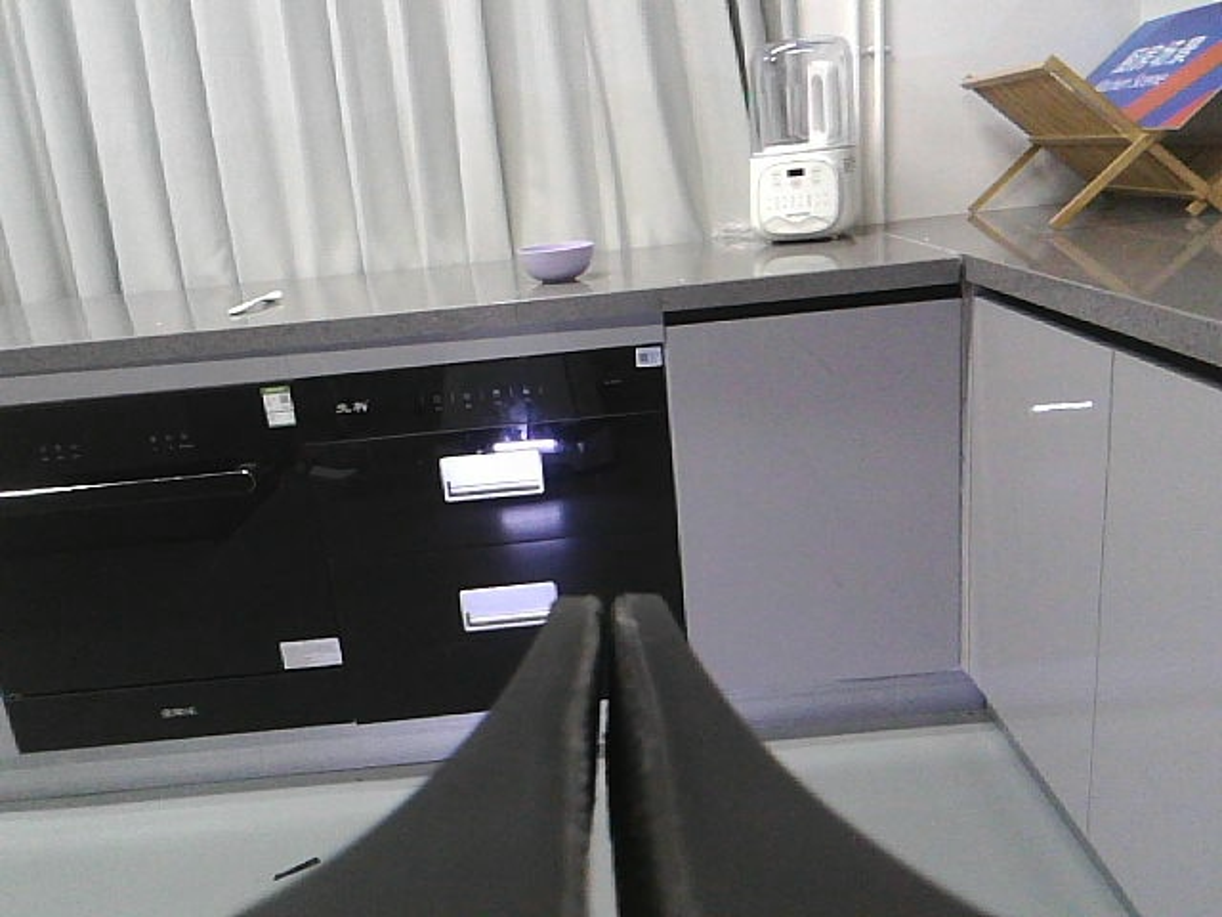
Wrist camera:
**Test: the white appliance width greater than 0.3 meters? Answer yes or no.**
No

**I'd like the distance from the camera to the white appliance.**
1.71 meters

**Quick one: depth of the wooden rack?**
1.56 meters

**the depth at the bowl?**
1.59 meters

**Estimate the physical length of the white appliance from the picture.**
0.35 meters

